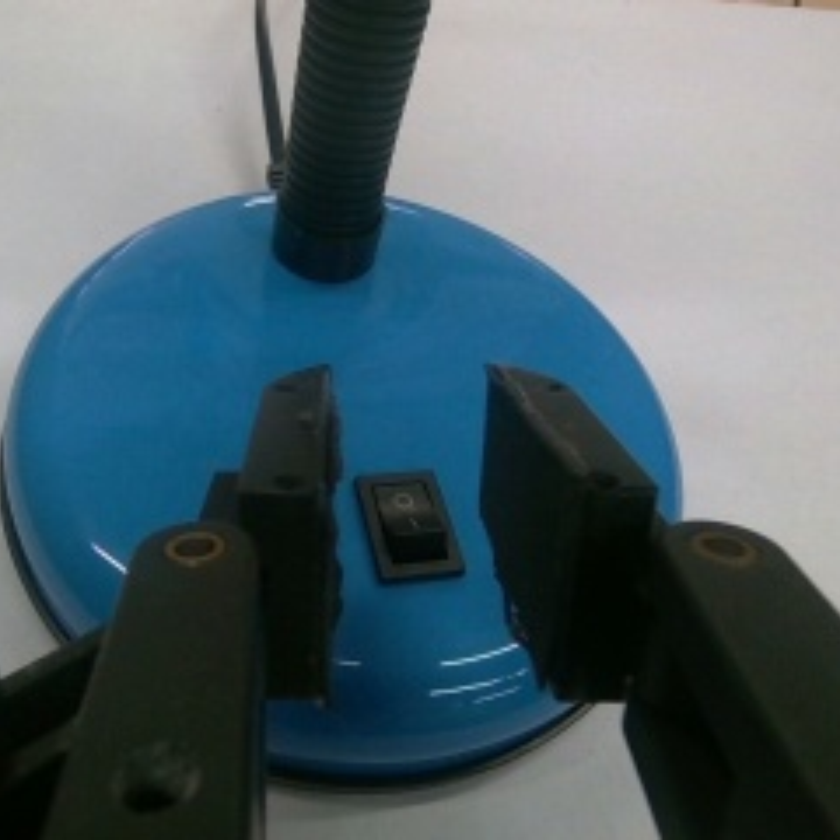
> Could you tell me the width of the switch at (x=407, y=519)? I need it in millimetres. Leave out the unit.
14
